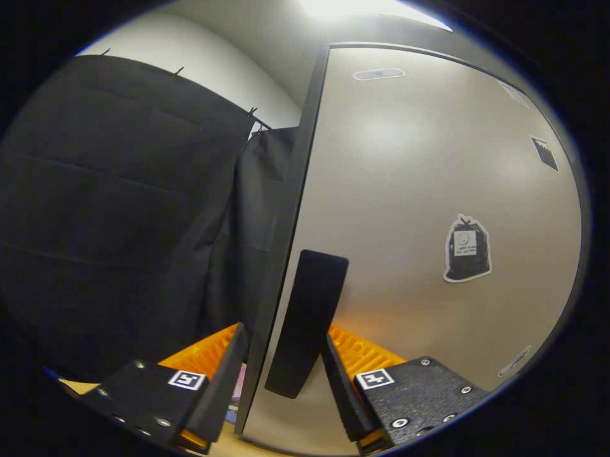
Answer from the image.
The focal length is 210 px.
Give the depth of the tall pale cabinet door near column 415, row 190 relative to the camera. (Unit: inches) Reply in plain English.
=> The estimated depth of the tall pale cabinet door near column 415, row 190 from the camera is 5 in.
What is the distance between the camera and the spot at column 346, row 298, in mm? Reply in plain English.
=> The spot at column 346, row 298 sits 146 mm from the camera.
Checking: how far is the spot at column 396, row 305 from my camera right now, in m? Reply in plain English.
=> The spot at column 396, row 305 has a depth from the camera of 0.13 m.
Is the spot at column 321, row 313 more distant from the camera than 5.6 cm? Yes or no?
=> Yes
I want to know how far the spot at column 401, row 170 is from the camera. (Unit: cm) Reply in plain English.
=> The camera is separated from the spot at column 401, row 170 by 14 cm.
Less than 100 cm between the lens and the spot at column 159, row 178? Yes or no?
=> Yes
